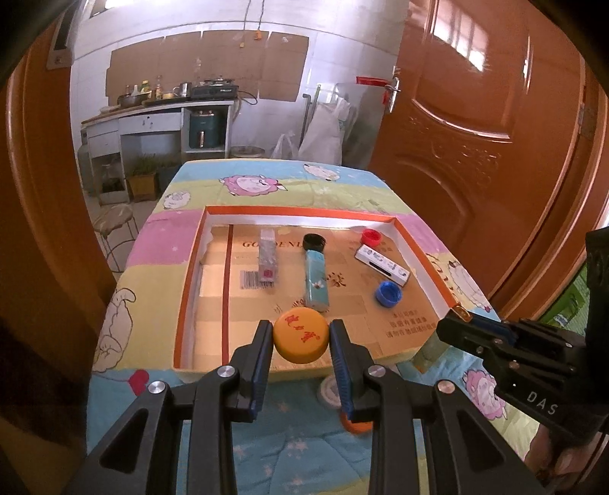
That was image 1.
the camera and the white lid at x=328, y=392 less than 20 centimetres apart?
yes
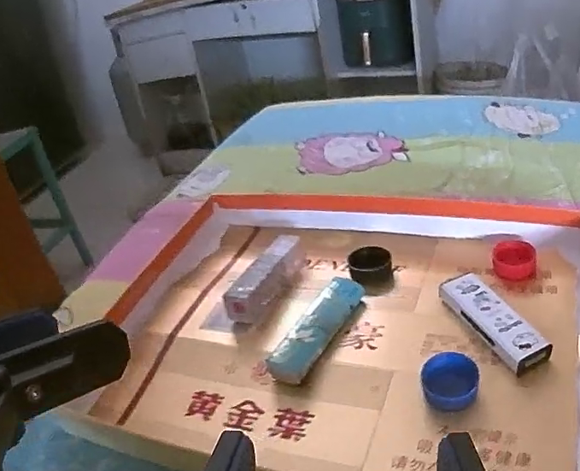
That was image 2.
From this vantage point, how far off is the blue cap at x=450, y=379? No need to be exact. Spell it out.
twenty-six centimetres
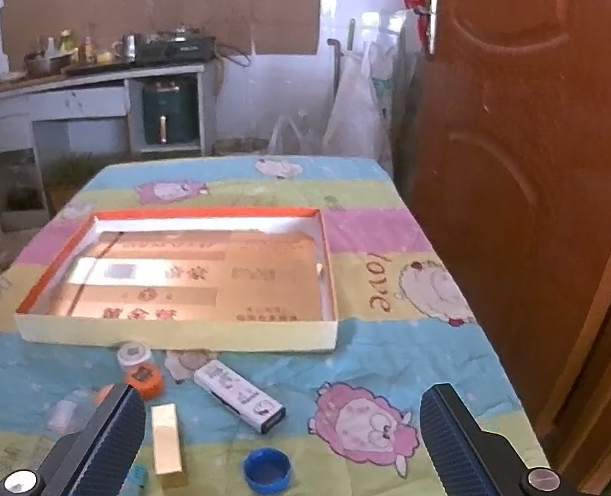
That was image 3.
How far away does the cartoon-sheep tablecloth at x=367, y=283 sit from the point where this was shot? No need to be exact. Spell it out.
forty-seven centimetres
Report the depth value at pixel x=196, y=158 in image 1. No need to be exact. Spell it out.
one hundred forty-six centimetres
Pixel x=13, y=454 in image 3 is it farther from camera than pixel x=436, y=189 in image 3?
no
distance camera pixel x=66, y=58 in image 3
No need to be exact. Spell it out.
one hundred seventy-one centimetres
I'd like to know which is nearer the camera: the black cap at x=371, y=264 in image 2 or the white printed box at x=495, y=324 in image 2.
the white printed box
